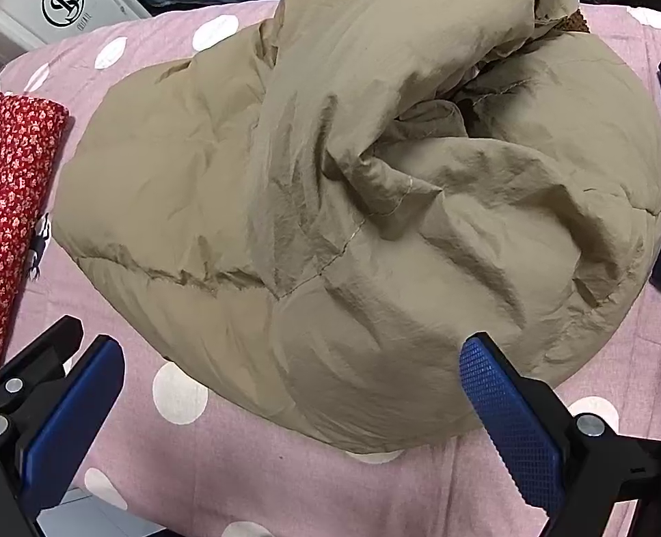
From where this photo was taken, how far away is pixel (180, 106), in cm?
32.6 cm
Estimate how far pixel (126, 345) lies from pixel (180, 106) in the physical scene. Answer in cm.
28.1 cm
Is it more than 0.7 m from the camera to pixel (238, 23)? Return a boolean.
False
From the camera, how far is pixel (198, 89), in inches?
12.6 in
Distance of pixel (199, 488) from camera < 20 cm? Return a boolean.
False
